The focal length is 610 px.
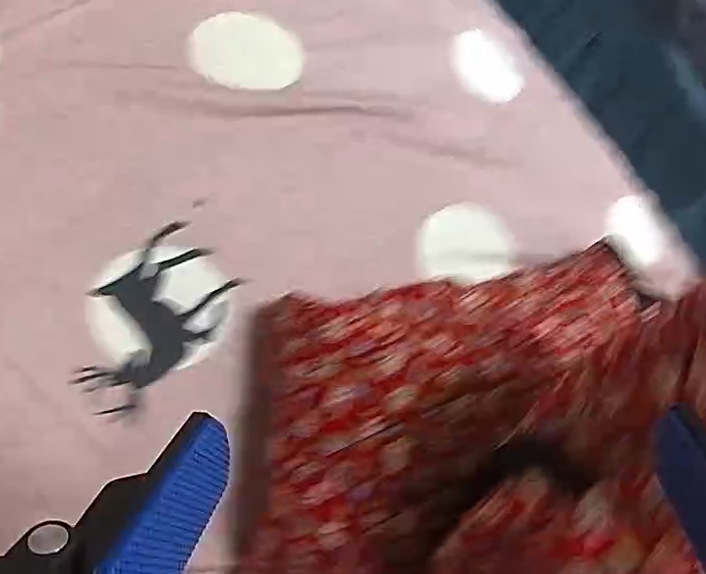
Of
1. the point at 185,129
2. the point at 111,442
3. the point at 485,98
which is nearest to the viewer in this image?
the point at 111,442

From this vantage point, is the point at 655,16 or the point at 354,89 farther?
the point at 655,16

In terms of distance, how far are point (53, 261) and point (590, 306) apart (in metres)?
0.33

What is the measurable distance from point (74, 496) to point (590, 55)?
110.8cm

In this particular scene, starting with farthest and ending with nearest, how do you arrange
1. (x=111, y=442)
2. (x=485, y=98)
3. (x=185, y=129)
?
(x=485, y=98) → (x=185, y=129) → (x=111, y=442)

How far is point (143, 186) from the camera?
33.3 cm

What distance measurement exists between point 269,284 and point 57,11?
227 millimetres

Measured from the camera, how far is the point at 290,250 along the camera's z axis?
14.36 inches

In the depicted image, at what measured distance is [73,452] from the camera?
0.926ft

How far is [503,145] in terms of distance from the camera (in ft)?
1.54

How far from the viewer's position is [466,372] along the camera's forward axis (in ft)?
1.07

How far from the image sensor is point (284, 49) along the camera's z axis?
399 mm

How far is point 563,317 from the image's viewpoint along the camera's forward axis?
14.58 inches

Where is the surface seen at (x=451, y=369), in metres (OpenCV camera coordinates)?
(0.053, 0.045, 0.323)

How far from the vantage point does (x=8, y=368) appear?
27.8cm

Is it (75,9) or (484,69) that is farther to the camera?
(484,69)

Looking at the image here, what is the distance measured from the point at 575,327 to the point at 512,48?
285mm

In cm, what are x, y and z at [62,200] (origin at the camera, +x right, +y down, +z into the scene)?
(-16.5, -4.5, 31.0)

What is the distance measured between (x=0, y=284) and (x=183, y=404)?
119 mm

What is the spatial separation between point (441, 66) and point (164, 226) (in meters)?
0.26

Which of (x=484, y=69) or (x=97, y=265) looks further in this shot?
(x=484, y=69)

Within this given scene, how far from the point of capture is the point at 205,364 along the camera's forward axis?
32.6cm

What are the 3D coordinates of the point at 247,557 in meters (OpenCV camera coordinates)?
(-0.060, 0.145, 0.299)
